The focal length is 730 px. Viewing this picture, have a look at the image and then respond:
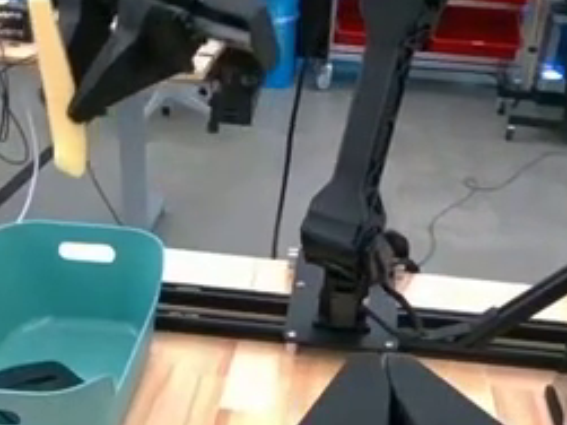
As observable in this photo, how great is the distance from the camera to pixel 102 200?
3001 mm

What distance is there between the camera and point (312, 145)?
371.9cm

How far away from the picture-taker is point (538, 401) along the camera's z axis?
2.426 ft

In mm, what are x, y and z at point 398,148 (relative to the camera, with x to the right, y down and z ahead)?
(587, -321, 3726)

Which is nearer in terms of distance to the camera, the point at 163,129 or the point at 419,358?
the point at 419,358

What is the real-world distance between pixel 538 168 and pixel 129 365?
3275 millimetres

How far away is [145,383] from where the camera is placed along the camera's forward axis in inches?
29.13

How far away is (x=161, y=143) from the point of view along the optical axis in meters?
3.62

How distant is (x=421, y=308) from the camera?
0.86 meters

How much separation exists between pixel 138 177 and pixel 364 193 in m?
2.08

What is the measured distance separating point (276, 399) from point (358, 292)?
14.6 centimetres

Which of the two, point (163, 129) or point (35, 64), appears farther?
point (163, 129)

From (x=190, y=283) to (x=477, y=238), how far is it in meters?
2.19

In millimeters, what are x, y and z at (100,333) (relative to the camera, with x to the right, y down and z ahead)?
(-200, 134, 804)

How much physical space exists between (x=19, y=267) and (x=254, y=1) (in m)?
0.49

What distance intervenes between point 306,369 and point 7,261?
0.33m

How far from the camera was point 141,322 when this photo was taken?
2.651 ft

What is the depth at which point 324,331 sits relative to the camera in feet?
2.63

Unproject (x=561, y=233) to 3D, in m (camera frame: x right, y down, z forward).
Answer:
(1.146, 0.090, 2.963)

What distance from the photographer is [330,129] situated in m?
3.94

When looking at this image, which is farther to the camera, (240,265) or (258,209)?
(258,209)

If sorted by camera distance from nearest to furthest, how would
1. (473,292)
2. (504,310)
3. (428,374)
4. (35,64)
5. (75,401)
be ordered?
(428,374) < (75,401) < (504,310) < (473,292) < (35,64)

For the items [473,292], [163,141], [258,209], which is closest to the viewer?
[473,292]
